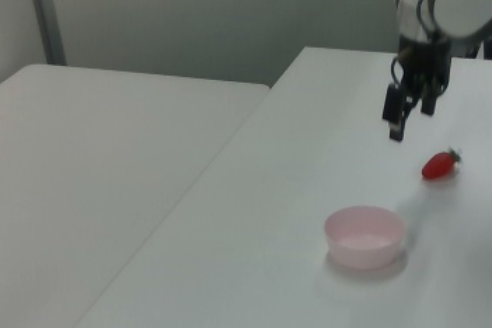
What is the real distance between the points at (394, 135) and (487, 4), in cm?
31.0
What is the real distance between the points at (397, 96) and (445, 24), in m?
0.190
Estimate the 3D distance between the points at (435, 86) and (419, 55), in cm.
9.5
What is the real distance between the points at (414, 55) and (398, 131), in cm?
12.1
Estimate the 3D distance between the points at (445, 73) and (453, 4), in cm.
28.9
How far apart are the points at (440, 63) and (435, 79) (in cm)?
5.2
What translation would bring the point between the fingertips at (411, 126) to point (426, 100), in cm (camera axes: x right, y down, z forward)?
2.6, -4.4, 0.8
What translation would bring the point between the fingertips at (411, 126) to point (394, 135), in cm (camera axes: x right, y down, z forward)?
-3.3, 2.0, -4.0
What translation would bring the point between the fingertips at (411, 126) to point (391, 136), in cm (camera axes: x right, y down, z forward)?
-3.7, 2.2, -3.7
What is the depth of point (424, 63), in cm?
122.9
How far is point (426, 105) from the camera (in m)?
1.362
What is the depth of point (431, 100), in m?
1.351
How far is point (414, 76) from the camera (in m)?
1.247
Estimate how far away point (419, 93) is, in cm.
127.0
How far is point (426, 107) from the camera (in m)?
1.364
